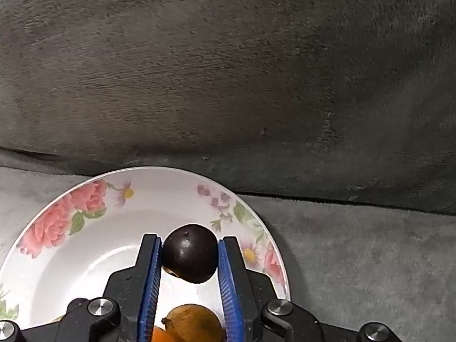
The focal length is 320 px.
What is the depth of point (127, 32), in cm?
13.6
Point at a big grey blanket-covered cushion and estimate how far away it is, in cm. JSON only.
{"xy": [289, 16], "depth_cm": 11.1}
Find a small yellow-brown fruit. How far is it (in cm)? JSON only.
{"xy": [192, 326], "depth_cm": 14.0}
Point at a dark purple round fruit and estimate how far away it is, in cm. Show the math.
Pixel: (190, 254)
Edge pixels: (189, 224), (189, 282)
Size in the image = 282 - 224 = 58 px
True size ≈ 2.3 cm
Distance from the camera = focal length · true size / size in the image = 320 · 2.3 / 58 = 12.7 cm
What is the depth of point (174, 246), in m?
0.118
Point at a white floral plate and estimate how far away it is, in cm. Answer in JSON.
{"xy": [58, 252], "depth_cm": 19.9}
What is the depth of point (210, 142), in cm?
18.4
